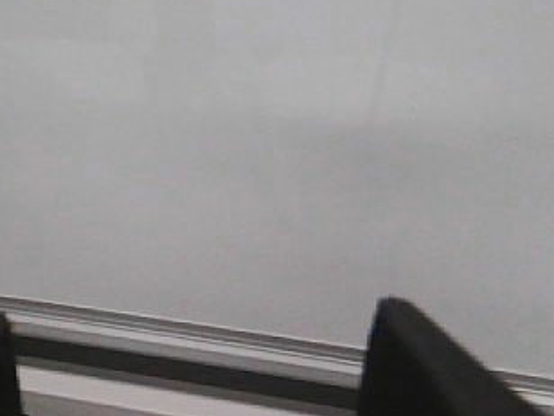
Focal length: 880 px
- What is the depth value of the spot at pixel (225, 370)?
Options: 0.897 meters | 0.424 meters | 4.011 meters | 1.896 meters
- 0.424 meters
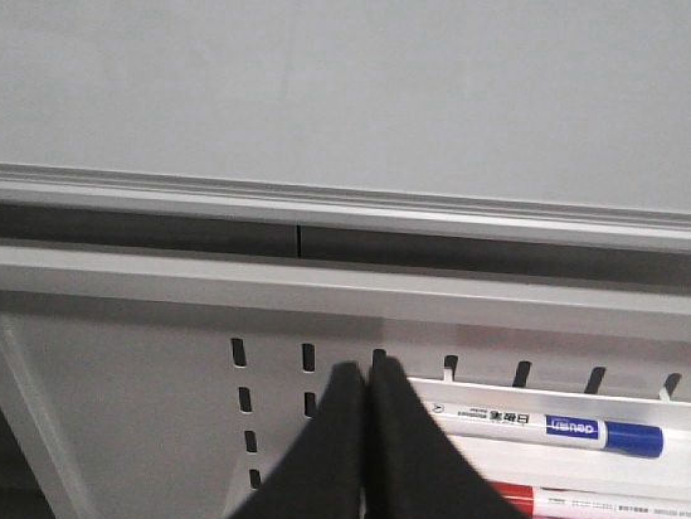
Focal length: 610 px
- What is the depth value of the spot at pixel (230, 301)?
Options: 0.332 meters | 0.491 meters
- 0.332 meters
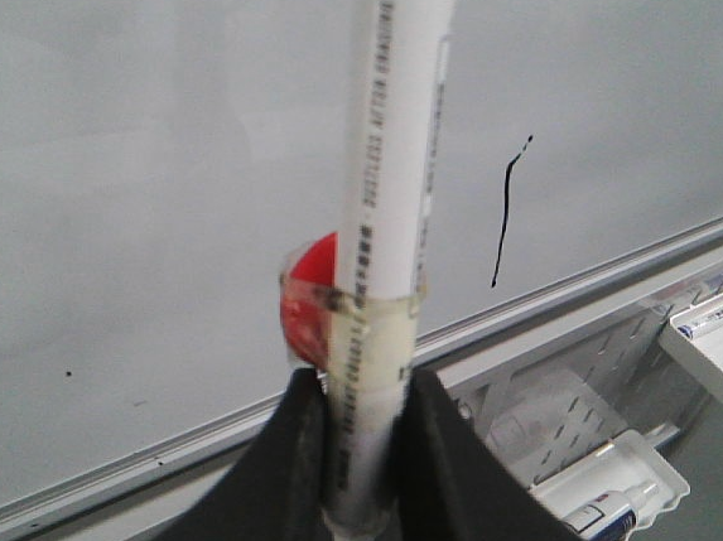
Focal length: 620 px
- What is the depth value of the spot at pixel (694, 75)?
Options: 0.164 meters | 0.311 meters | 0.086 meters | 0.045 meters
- 0.311 meters
